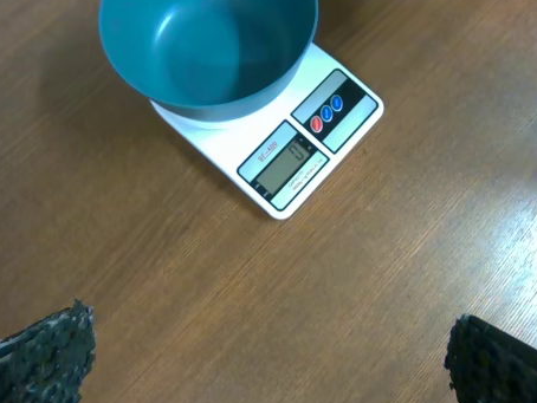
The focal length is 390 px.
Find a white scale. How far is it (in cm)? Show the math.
Location: (278, 148)
Opposite edges: (216, 165), (320, 50)
Size in pixels = sqrt((320 - 216)^2 + (165 - 50)^2) = 155 px
Physical size ≈ 15.1 cm
Distance = focal length * physical size / size in pixels = 390 * 15.1 / 155 = 38.0 cm
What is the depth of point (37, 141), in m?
0.379
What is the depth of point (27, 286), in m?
0.343
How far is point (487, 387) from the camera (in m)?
0.083
